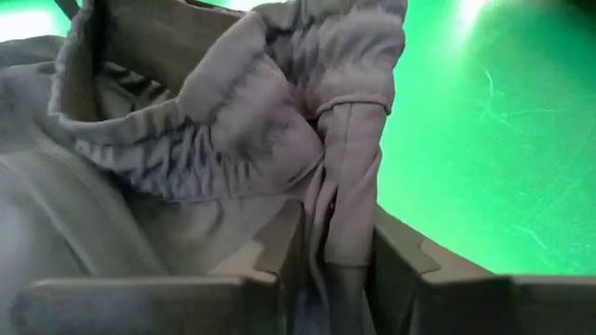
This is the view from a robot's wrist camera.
Q1. What is the range offset of point [566, 27] behind point [154, 180]?
A1. I'd say 12.1 cm.

Q2. Is it point [164, 247] or point [351, 143] that's closer to the camera?
A2. The nearer one is point [351, 143].

Q3. Find the distance between point [400, 257] and the camera.
A3. About 6.7 cm.

Q4. Is point [486, 265] more than 30 cm from where the picture was taken?
A4. nope

Q5. How far is point [562, 260] away from point [400, 257]?
A5. Just about 12.9 cm.

Q6. Estimate the distance between the camera and point [562, 260].
A6. 14.1 cm from the camera.

Q7. Distance, point [164, 247] to point [154, 180]?
A7. ~2.8 cm

